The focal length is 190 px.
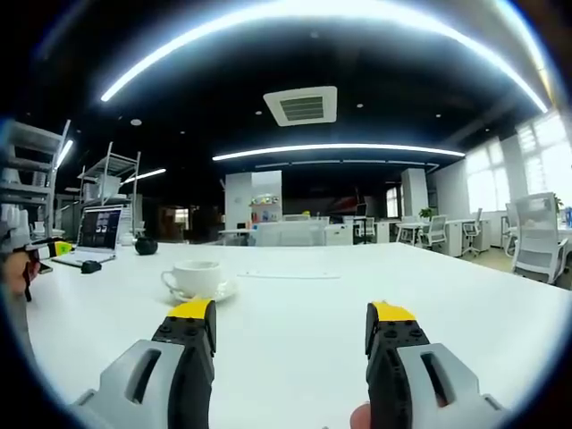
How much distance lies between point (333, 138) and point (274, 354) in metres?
3.941

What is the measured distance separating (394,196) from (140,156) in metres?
7.279

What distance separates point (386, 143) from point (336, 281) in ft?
13.611

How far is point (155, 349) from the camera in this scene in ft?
0.154

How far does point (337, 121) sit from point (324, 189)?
2538mm

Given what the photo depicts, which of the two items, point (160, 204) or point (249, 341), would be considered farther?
point (160, 204)

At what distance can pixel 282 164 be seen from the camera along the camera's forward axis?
535.6 cm

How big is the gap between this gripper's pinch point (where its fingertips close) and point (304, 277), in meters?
0.388

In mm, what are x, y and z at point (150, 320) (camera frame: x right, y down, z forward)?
(-227, 172, 209)

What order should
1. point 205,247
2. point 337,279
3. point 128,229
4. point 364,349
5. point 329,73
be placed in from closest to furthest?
point 364,349
point 337,279
point 205,247
point 329,73
point 128,229

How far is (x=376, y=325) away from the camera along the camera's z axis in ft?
0.244

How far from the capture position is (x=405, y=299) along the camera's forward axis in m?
0.283

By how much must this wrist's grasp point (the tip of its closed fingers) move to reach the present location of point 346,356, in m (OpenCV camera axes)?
(0.054, 0.106, 0.038)

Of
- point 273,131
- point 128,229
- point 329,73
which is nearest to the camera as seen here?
point 329,73

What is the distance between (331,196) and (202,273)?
5.158m

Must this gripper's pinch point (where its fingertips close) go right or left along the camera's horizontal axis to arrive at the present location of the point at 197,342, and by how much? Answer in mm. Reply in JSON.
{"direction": "left", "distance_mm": 50}

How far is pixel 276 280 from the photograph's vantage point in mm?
487

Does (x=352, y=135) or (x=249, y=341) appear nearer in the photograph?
(x=249, y=341)

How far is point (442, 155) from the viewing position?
12.525 ft

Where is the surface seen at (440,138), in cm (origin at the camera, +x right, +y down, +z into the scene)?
(330.5, -170.3, 288.2)

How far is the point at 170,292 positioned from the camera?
343 millimetres

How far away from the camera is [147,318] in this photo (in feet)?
0.696

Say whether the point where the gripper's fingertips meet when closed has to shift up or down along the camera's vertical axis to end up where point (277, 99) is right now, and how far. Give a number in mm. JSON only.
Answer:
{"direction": "up", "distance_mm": 1582}

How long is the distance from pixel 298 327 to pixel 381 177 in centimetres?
591.2

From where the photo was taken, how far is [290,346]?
0.196 meters

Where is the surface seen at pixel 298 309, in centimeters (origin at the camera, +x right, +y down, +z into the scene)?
(1.7, 16.7, 30.5)

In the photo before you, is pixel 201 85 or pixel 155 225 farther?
pixel 155 225
